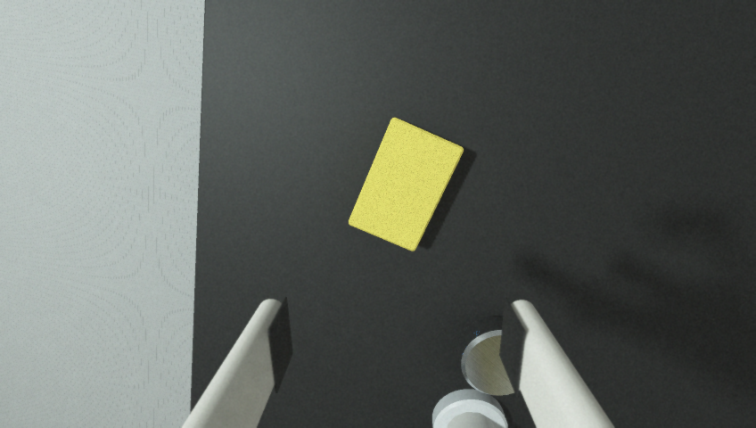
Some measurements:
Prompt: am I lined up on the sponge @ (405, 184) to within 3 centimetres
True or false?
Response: True.

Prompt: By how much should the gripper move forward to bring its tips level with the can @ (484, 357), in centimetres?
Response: 22.6 centimetres.

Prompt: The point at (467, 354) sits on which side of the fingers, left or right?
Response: Right.

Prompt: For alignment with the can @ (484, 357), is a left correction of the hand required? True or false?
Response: False.

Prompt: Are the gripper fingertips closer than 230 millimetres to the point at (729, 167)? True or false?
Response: False.

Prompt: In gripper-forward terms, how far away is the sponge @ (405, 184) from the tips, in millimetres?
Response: 238 millimetres.

